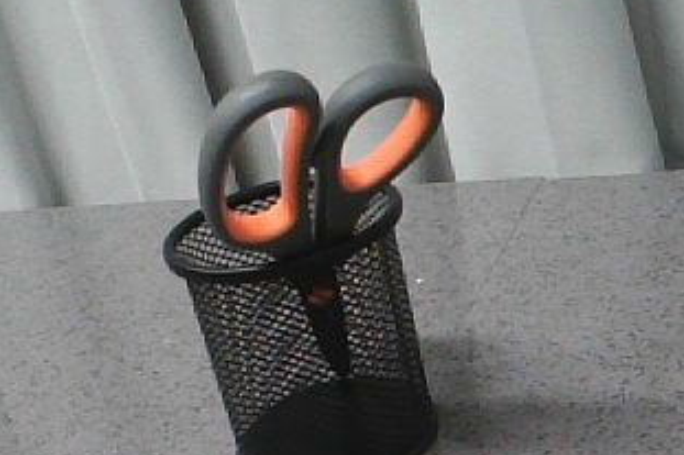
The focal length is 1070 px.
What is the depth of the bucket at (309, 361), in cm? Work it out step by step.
Real size ~ 7.5 cm
Opposite edges: (212, 361), (414, 329)
Size in the image = sqrt((414 - 212)**2 + (361 - 329)**2) = 205 px
Distance from the camera = focal length * real size / size in the image = 1070 * 7.5 / 205 = 39.1 cm
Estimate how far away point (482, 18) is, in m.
0.626
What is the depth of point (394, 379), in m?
0.396
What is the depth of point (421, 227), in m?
0.617
